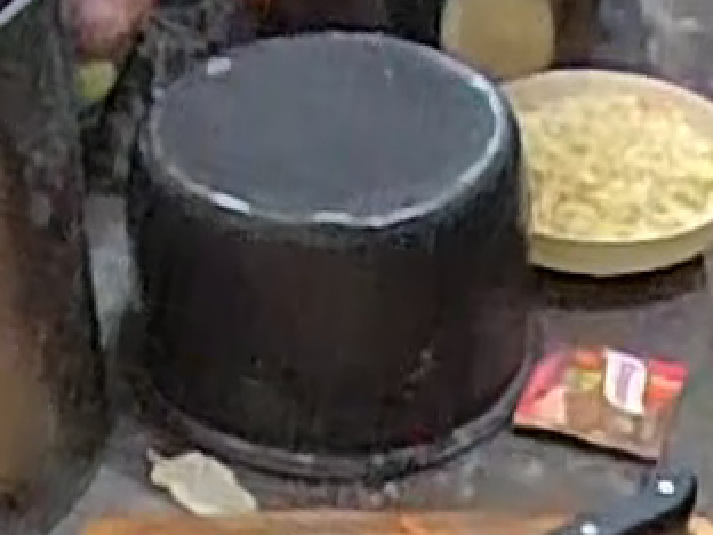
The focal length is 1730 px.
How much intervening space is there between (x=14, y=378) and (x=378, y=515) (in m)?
0.192

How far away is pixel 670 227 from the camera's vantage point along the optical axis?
1025 millimetres

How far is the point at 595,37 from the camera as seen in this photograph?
118.8 cm

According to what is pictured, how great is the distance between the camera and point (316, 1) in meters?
1.201

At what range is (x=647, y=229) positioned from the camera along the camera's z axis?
1.020m

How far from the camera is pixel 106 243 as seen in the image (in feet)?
3.379

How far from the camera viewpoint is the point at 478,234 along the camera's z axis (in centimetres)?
92.3

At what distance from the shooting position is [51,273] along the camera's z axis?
855 mm

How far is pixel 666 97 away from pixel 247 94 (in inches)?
11.89

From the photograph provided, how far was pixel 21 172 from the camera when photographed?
2.715 ft

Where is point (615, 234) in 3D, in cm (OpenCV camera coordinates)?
(15.3, -2.0, 102.9)

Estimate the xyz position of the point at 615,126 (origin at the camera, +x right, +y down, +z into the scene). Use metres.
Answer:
(0.159, -0.086, 1.068)

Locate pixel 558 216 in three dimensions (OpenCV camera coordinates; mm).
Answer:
(120, -31, 1035)

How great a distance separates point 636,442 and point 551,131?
22.7 centimetres

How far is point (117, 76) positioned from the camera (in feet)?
3.597

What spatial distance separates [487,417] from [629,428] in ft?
0.262
